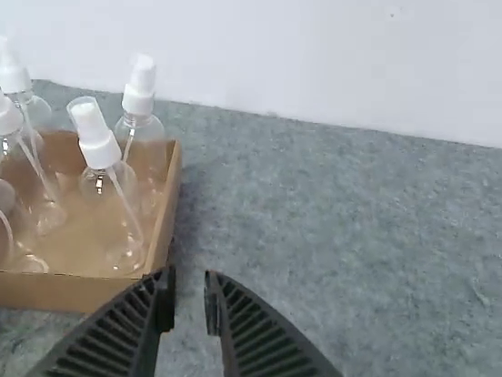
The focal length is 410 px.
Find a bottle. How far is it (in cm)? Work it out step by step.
Position in the image: (108, 188)
Edge pixels: (80, 193), (135, 175)
Span in pixels = √((135 - 80)² + (193 - 175)²) = 58 px
Actual span ≈ 4.0 cm
Distance = focal length × actual span / span in pixels = 410 × 4.0 / 58 = 28.3 cm
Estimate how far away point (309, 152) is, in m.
0.449
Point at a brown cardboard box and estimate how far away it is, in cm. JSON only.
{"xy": [75, 289], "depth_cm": 28.2}
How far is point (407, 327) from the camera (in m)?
0.308
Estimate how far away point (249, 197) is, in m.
0.396
